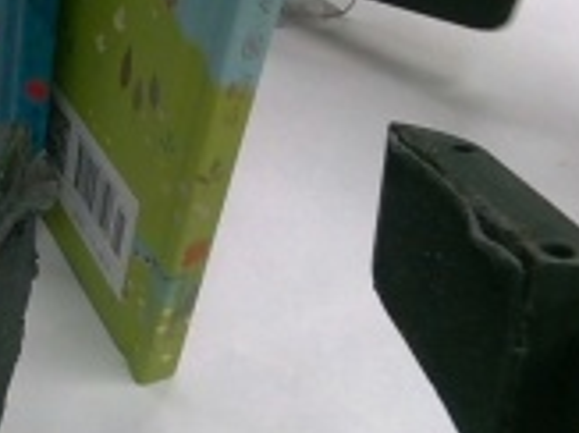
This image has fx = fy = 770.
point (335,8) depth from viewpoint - 39.2 centimeters
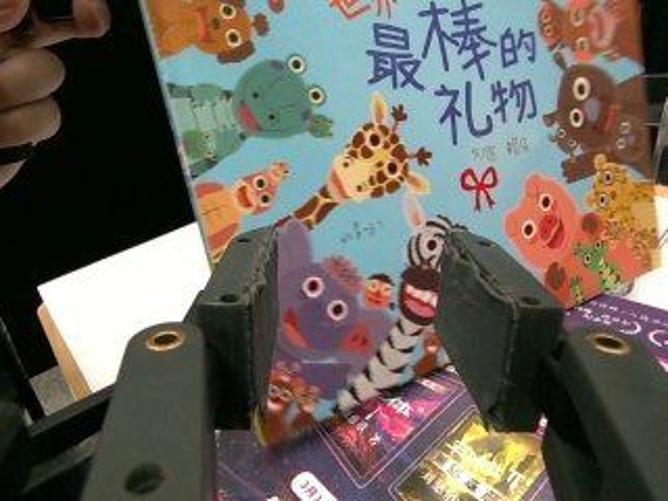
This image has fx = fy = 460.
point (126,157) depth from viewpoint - 103.0 centimeters
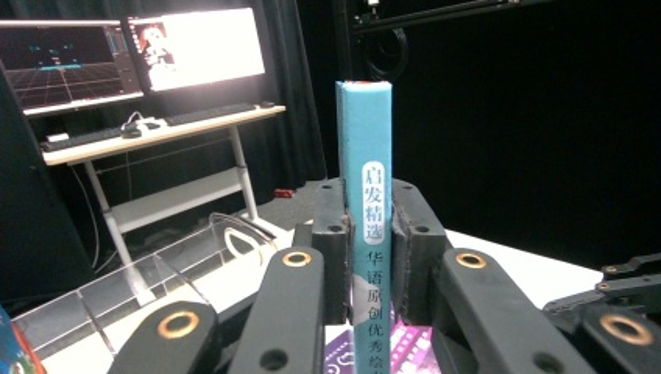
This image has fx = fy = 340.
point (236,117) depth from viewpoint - 164.0 centimeters
